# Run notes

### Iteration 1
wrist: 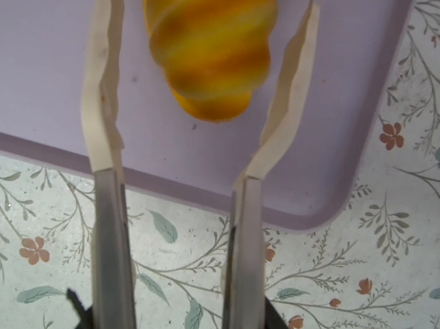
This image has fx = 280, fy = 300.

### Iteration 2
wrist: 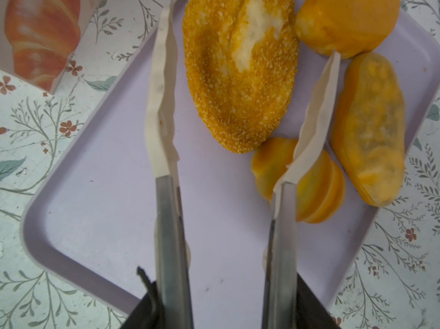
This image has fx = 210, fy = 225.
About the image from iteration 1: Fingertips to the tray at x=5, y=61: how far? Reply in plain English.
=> I estimate 15.7 centimetres.

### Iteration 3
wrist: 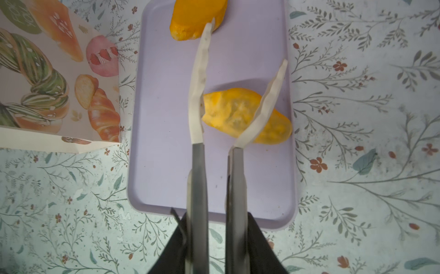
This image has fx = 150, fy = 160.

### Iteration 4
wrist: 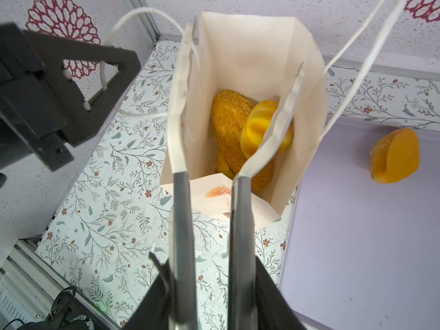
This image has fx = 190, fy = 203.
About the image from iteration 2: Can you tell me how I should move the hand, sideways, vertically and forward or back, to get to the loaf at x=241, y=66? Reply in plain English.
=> The move is 1.0 centimetres right, 7.8 centimetres up and 10.4 centimetres forward.

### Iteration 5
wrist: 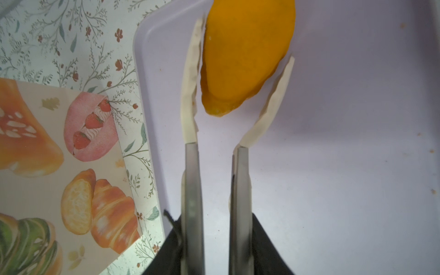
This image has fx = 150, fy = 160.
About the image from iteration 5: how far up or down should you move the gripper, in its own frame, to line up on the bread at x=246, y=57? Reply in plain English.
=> Approximately 8.4 centimetres up.

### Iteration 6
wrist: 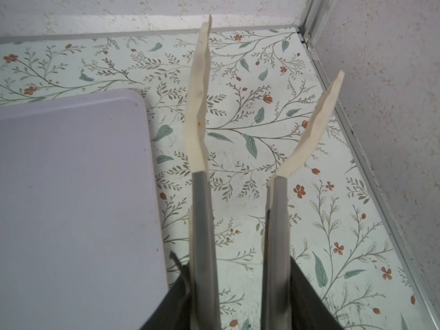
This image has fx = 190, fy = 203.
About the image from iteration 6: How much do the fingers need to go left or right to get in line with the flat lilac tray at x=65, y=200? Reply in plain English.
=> About 20.7 centimetres left.
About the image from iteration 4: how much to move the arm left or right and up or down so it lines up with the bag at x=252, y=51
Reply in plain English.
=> I'd say 5.3 centimetres right and 9.8 centimetres up.
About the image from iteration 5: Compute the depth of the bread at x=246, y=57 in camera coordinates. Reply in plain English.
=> The bread at x=246, y=57 sits about 11.1 centimetres away.
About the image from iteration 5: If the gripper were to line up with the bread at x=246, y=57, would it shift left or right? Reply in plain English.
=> For the bread at x=246, y=57, it's right.
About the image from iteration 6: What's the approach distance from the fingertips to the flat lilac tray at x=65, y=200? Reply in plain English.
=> 11.6 centimetres from the fingertips.
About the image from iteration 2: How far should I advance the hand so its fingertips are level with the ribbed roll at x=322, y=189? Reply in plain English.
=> 7.5 centimetres in the pointing direction.
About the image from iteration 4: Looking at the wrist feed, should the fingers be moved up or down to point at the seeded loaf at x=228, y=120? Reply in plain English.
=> Needs to go up.
